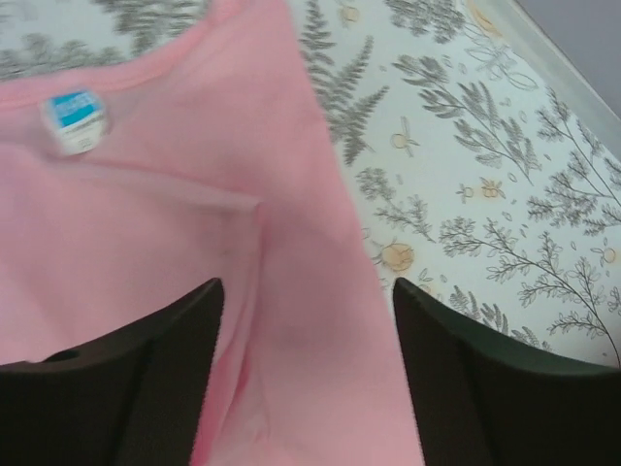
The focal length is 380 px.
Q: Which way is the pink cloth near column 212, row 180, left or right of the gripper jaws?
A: left
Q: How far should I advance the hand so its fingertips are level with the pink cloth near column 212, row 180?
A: 2.6 inches
